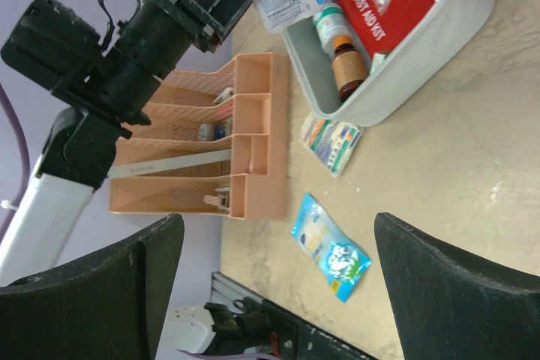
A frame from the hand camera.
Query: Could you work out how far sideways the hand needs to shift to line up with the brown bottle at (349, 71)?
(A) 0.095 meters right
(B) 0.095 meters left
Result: A
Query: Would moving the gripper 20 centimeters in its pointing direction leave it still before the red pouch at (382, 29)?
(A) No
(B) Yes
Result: B
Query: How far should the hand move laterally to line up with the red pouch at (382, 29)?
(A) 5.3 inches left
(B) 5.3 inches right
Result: B
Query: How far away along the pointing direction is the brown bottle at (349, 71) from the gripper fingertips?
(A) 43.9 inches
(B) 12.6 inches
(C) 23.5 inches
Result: B
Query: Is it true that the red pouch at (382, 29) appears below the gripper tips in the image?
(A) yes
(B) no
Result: B
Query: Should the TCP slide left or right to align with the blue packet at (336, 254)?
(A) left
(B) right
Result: B
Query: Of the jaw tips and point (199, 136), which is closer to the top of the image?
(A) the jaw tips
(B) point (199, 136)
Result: B
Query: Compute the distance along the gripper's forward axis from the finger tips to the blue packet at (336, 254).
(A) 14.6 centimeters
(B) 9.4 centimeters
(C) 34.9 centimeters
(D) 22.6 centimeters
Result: A
